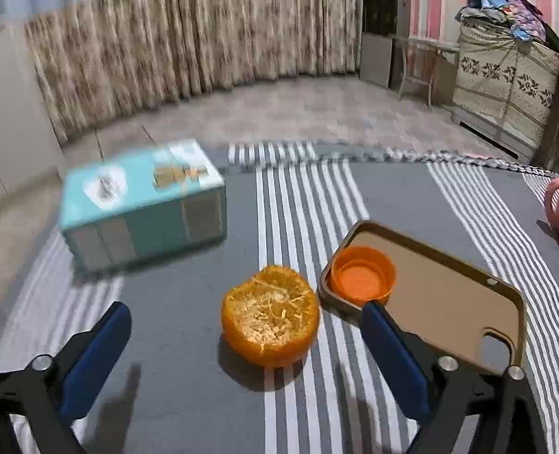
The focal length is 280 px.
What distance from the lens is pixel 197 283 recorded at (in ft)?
0.549

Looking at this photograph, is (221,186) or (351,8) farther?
(351,8)

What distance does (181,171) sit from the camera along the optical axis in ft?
0.587

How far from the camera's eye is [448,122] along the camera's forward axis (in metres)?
1.763

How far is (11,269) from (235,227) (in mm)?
1104

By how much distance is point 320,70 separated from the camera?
93.72 inches

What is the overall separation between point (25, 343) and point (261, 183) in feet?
0.736

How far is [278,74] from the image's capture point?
2230mm

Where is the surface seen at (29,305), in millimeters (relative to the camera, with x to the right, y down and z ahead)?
(-170, 56, 134)

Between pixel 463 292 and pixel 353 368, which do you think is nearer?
pixel 353 368

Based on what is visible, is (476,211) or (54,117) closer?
(476,211)

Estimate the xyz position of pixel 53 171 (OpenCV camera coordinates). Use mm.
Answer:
(-1142, -290, 1089)

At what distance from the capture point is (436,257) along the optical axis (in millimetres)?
178

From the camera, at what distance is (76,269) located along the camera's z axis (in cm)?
16.1

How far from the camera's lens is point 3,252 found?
0.755 metres

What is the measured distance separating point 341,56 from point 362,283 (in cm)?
283.4

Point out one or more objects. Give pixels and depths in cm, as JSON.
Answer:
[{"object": "brown phone case", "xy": [451, 301], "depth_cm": 15.5}, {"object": "orange bottle cap", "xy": [362, 275], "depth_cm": 16.7}, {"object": "teal box", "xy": [143, 204], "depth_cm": 15.1}, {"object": "striped tablecloth", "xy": [198, 439], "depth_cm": 9.9}]

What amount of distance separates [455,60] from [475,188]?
2.348m
